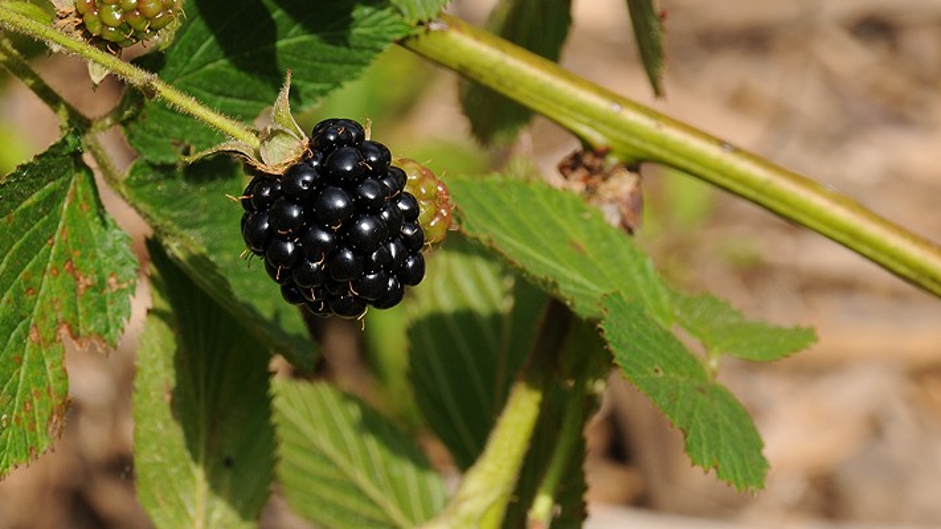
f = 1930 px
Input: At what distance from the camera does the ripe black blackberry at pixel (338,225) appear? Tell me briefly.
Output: Maybe 215 millimeters.
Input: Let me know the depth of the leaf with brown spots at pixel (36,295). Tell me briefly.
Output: About 232 millimeters from the camera.
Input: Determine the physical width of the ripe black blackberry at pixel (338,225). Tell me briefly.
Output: About 20 millimeters.
